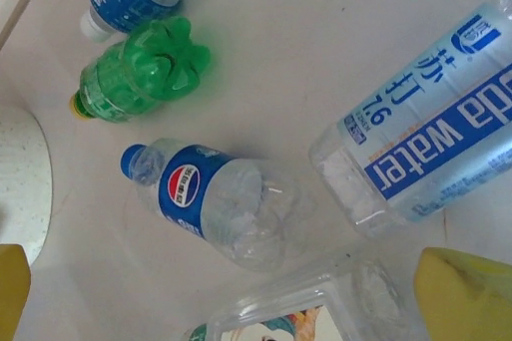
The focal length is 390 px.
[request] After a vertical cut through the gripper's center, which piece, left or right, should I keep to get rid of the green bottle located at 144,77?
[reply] Right.
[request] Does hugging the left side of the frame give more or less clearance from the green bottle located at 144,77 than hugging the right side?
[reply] Less.
